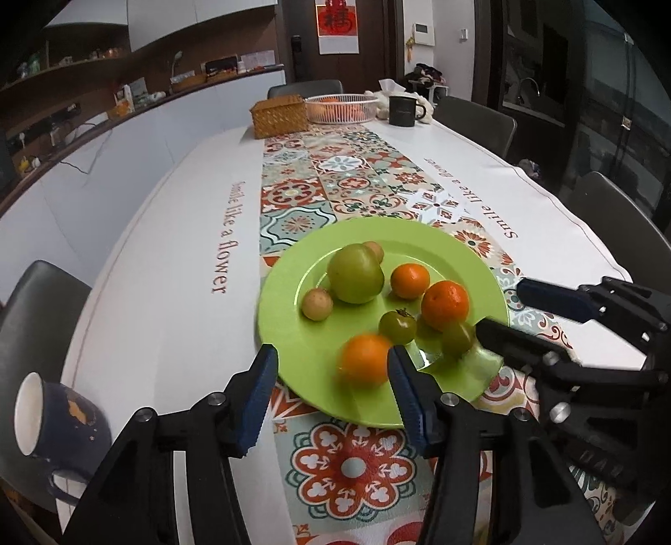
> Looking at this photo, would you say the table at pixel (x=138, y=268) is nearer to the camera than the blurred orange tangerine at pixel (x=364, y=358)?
Nope.
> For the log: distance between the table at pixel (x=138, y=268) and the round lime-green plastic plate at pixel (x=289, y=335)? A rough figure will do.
Approx. 272 mm.
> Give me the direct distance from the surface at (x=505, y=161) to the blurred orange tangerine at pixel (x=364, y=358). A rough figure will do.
Approx. 698 mm.
